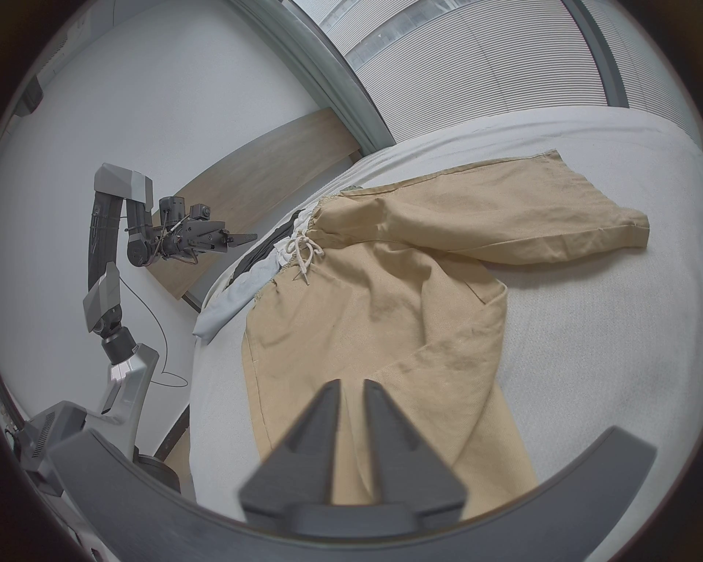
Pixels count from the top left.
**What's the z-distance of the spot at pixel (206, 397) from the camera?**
8.6 inches

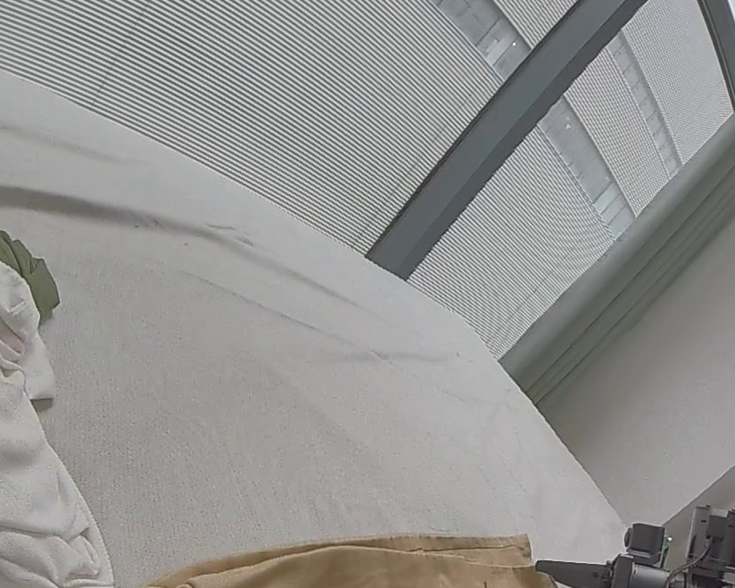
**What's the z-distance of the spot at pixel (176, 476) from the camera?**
9.9 inches

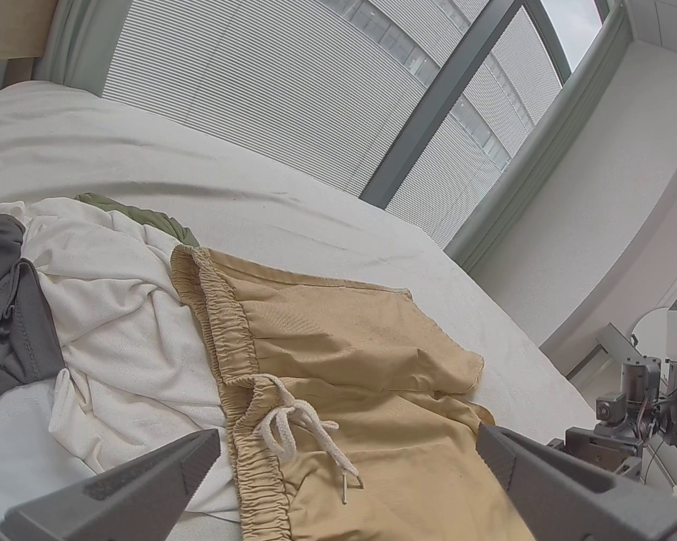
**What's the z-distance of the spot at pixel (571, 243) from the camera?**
57.9 inches

